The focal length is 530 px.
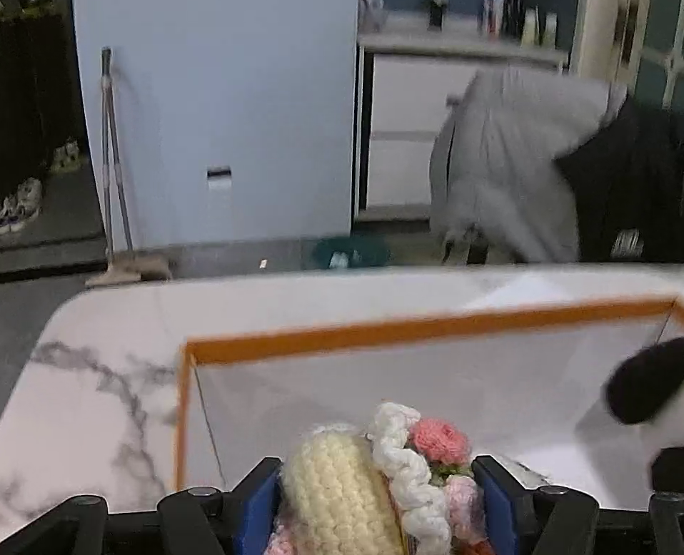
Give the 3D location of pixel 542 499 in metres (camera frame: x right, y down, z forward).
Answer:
(0.041, 0.045, 0.096)

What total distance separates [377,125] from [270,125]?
0.367 meters

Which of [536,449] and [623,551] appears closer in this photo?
[623,551]

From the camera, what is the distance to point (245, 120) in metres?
1.690

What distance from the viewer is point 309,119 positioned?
1.721m

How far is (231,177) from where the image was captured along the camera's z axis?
1.794 meters

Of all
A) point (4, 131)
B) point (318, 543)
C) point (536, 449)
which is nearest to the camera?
point (318, 543)

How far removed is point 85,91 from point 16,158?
1341 millimetres

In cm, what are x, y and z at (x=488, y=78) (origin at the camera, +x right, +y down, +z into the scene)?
(24.8, -35.3, 86.3)

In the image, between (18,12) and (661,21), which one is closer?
(661,21)

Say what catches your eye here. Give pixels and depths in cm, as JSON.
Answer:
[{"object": "open orange box", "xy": [431, 326], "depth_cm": 25.9}, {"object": "crocheted doll", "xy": [353, 518], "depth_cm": 11.5}]

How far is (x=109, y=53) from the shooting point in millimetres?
1411

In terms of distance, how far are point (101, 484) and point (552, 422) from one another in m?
0.296

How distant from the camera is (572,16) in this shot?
1.654 meters

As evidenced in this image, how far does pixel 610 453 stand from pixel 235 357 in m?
0.250

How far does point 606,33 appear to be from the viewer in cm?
158.5

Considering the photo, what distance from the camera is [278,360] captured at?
0.254 metres

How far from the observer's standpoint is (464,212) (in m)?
0.888
